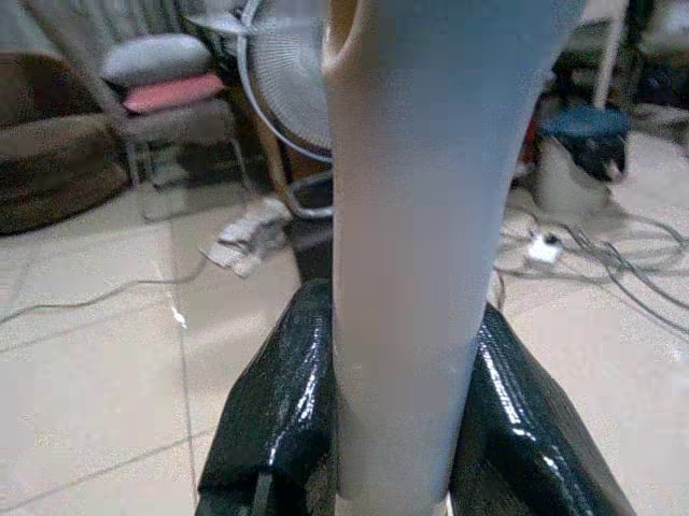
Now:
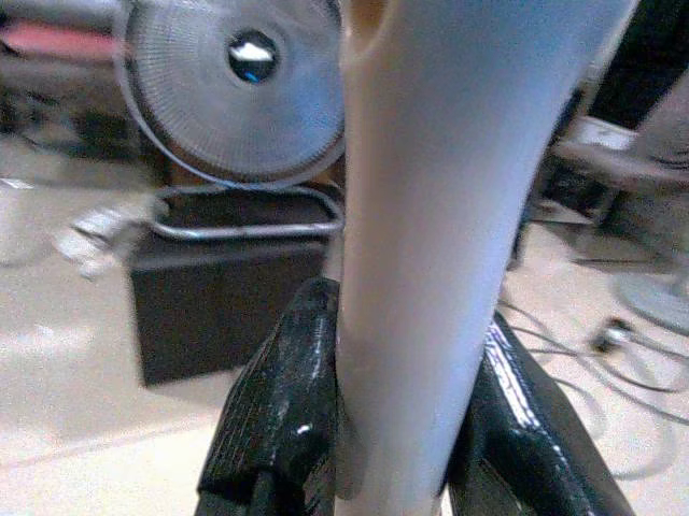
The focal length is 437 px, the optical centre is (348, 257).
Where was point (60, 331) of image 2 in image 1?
[241, 320]
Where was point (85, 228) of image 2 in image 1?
[229, 239]
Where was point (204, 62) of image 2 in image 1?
[309, 67]
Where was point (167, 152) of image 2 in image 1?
[300, 149]
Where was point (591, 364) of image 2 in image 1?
out of view
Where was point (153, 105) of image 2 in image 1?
[279, 115]
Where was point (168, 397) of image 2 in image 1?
hidden
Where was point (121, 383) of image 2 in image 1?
hidden
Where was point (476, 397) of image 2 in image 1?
on the gripper
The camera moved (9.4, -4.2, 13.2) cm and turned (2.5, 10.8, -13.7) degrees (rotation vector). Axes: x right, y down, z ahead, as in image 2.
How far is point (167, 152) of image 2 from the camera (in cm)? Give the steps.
Match in image 1: (300, 149)
Lens distortion: small
Corrected for the turn = (300, 149) rotated by (-2.5, -10.8, 13.7) degrees = (241, 147)
Disparity in x = 241 - 167 = 74 px
Pixels from centre = 241 - 348 = -107 px
Depth = (focal length * move right - pixels from centre * move ahead) / disparity = (437 * 9.4 - (-107) * 13.2) / 74 = (4107.8 - (-1412.4)) / 74 = 5520.2 / 74 = 74.6 cm
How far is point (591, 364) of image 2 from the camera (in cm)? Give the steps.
Match in image 1: out of view, so can't triangulate
Estimated depth: about 116.1 cm
